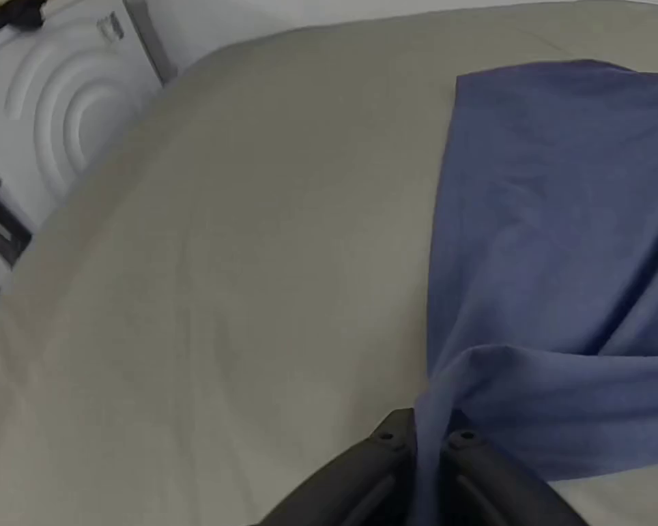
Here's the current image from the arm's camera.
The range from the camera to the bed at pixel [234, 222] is 13.5 inches.
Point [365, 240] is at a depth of 10.8 inches.
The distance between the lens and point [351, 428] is 7.5 inches.
